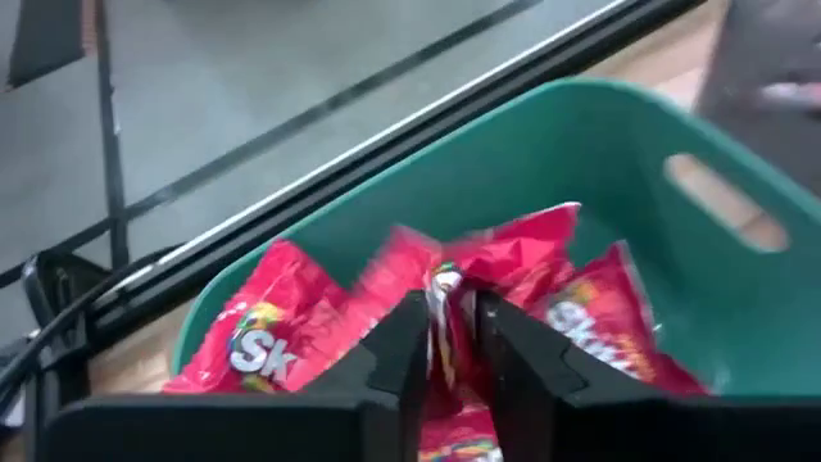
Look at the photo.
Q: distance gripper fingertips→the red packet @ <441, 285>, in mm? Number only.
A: 13
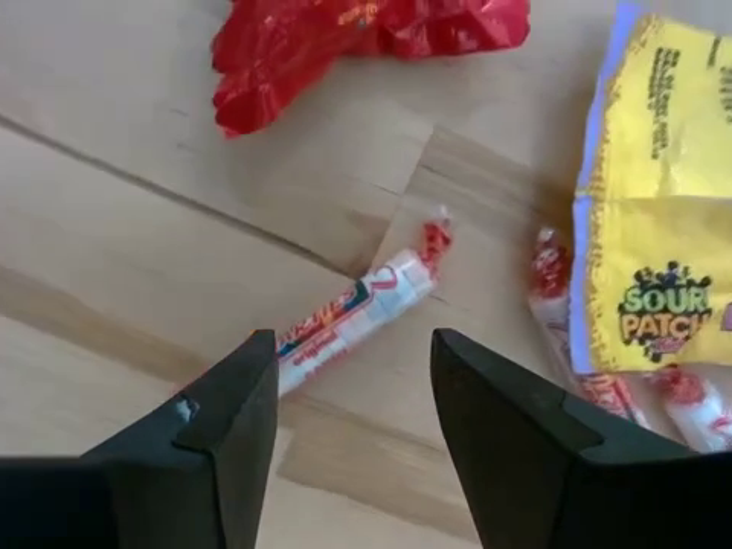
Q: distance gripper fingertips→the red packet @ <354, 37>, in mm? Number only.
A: 67
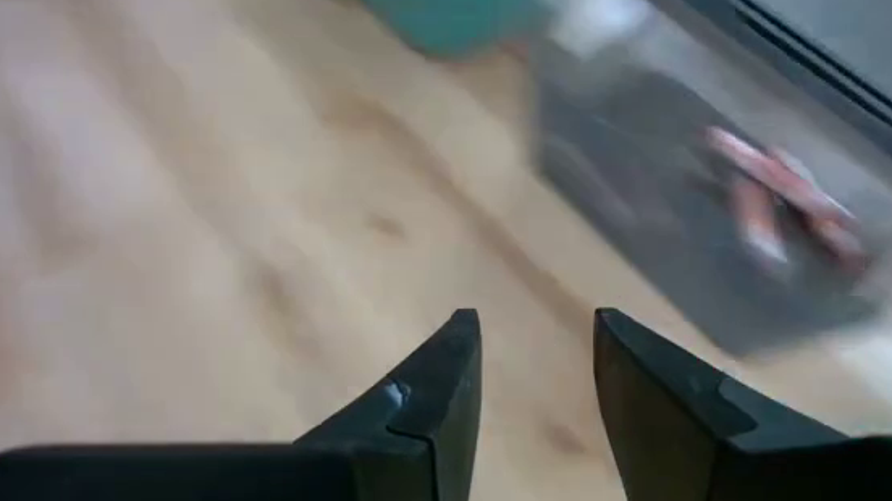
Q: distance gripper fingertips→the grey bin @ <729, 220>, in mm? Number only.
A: 219
